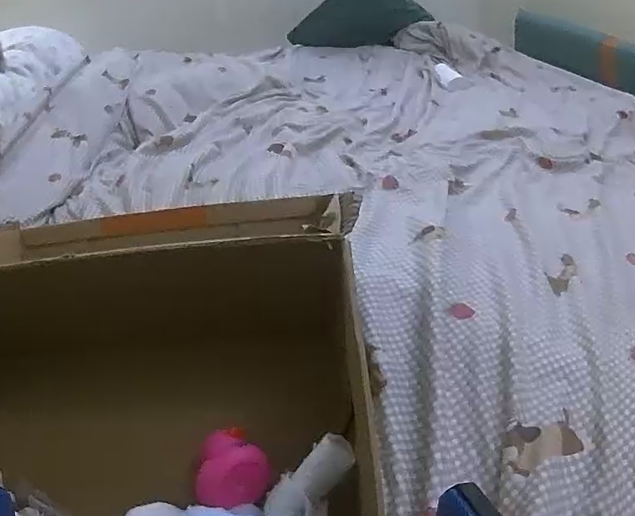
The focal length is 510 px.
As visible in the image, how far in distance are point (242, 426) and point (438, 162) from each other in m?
0.555

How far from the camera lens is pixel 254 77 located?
1120 mm

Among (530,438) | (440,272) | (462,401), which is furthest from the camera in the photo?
(440,272)

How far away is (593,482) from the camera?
0.277 meters

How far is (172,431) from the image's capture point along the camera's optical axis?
30.5 cm

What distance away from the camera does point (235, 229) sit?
449 mm

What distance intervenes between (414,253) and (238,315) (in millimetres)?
234

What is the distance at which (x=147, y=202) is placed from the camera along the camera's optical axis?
649mm

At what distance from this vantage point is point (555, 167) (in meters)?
0.751

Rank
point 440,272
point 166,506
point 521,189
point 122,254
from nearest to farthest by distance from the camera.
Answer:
point 166,506 < point 122,254 < point 440,272 < point 521,189

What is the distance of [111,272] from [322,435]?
0.164 meters

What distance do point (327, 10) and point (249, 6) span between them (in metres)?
0.285

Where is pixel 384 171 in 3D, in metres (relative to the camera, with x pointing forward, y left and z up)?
(0.694, -0.093, 0.119)

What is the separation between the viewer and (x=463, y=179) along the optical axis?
2.322 ft

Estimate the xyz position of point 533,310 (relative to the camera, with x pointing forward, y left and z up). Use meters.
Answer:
(0.421, -0.192, -0.039)

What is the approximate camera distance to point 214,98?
1056 millimetres

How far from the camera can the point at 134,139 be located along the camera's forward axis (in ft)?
3.164

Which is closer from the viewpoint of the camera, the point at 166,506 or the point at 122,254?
the point at 166,506

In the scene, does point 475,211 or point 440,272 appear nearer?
point 440,272

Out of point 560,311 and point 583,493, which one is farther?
point 560,311

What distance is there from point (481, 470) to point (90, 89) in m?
0.991

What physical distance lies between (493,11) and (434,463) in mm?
1739

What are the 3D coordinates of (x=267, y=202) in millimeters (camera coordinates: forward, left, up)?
(454, 44, 50)
